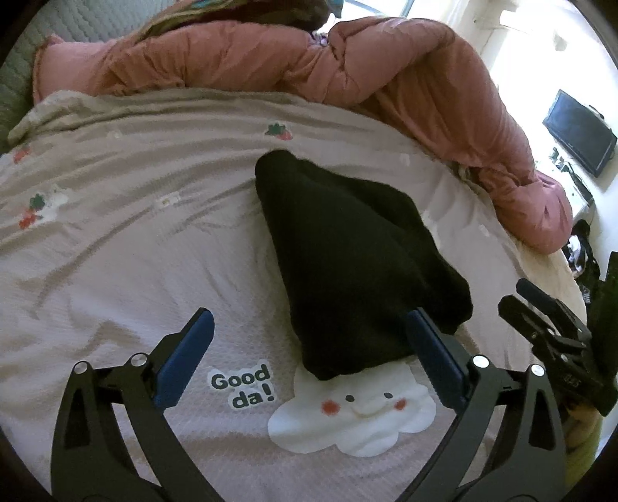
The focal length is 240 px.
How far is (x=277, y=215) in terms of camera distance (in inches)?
8.41

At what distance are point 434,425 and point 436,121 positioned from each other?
0.63 meters

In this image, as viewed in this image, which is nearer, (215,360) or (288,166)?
(215,360)

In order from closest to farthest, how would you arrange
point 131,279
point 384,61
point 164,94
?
point 131,279
point 164,94
point 384,61

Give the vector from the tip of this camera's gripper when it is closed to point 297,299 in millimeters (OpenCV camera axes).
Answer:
(-7, 2, 34)

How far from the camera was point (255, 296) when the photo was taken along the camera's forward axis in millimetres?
205

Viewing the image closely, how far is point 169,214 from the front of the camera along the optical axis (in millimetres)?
235

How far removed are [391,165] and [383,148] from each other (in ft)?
0.20

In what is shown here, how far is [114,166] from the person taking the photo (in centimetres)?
23.7

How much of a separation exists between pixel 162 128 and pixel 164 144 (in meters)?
0.07

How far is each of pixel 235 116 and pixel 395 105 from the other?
41.2 centimetres

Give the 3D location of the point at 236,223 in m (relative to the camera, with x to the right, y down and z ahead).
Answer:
(-0.079, -0.026, 0.254)

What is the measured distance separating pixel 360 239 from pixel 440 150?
53.0cm

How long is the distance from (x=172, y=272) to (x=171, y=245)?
0.03m

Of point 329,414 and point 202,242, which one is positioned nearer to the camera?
point 329,414

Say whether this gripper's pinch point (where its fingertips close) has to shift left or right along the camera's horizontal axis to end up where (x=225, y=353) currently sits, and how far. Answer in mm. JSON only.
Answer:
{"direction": "left", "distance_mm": 63}

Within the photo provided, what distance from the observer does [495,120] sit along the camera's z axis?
0.37 meters

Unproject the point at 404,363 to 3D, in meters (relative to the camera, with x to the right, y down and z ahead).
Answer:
(0.091, 0.110, 0.194)

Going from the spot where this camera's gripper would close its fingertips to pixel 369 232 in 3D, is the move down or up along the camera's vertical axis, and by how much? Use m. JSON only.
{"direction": "up", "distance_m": 0.048}

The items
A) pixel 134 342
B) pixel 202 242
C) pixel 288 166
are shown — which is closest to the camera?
pixel 134 342

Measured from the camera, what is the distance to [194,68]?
33.9 cm

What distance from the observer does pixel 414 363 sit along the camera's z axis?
7.71 inches

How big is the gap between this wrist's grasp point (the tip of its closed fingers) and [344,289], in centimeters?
3.8

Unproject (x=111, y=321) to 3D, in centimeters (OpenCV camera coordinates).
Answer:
(-16.1, 6.1, 13.8)

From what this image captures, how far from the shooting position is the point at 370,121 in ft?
1.65

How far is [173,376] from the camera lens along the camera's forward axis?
0.07m

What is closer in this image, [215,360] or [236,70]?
[215,360]
